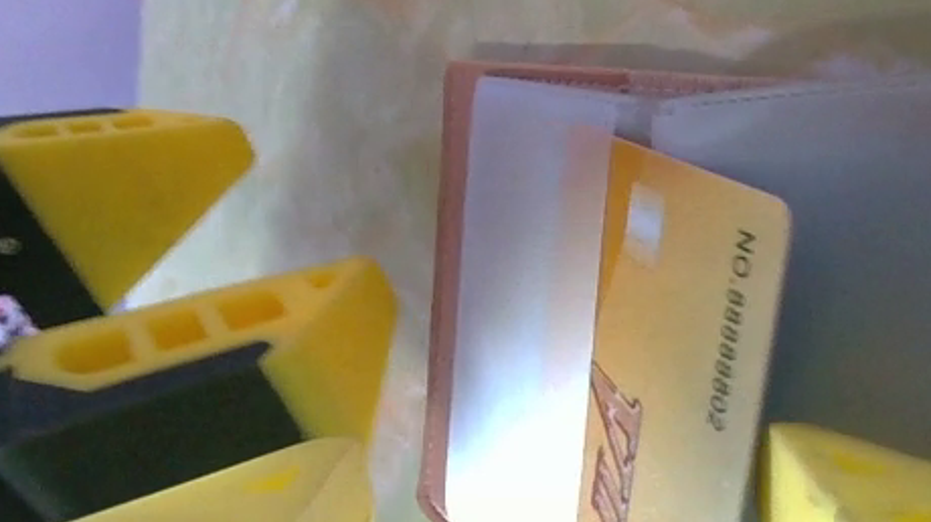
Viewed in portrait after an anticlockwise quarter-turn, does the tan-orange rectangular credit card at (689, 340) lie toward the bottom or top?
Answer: top
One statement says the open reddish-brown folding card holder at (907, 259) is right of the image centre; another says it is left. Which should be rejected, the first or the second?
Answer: the second
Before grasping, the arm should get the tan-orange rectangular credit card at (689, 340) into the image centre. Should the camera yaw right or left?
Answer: right
